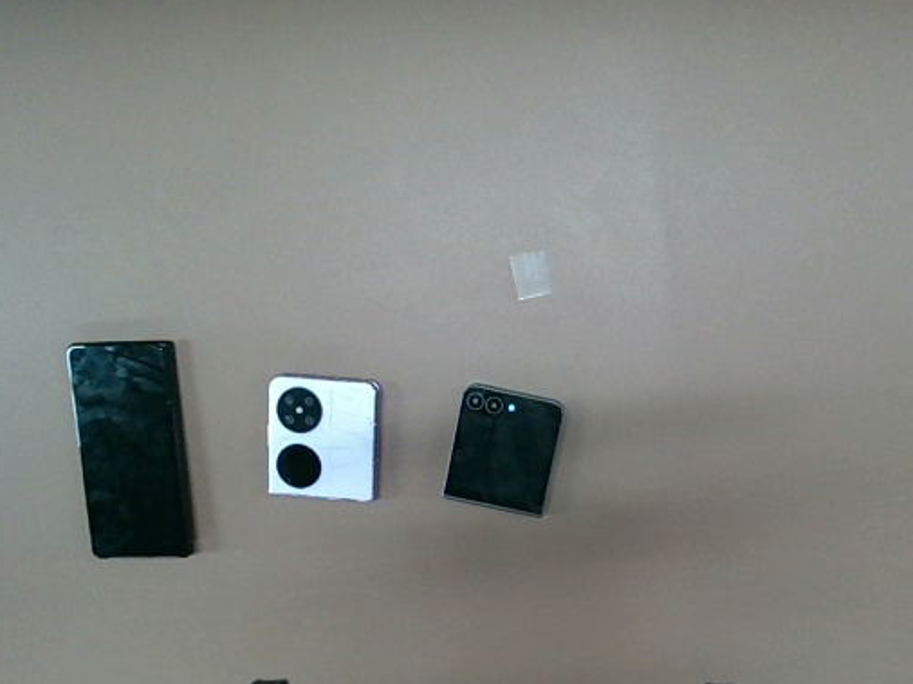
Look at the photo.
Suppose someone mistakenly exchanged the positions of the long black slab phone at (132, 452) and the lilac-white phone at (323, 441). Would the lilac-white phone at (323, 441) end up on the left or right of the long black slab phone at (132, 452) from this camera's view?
left

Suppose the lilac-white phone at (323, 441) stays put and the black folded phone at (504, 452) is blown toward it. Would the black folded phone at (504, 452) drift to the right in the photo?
no

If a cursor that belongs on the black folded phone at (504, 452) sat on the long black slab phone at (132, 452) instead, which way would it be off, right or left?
left

